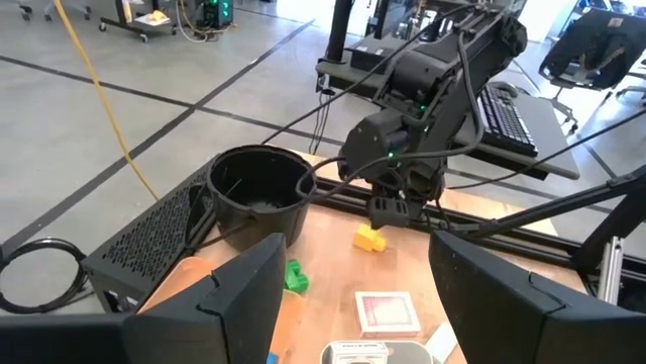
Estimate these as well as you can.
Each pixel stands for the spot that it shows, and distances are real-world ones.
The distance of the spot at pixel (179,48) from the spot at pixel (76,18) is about 144 cm.
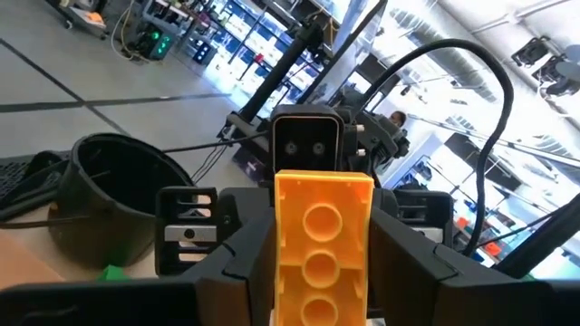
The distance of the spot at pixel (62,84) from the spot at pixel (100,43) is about 148 cm.
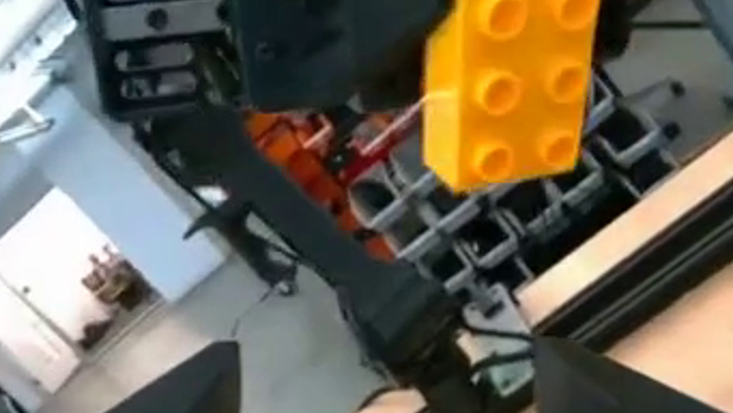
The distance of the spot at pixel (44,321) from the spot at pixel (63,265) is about 43 cm.
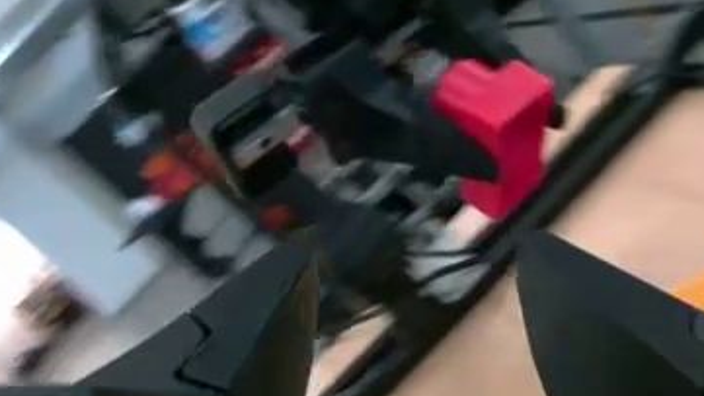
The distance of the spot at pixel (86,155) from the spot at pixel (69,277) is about 94 cm.
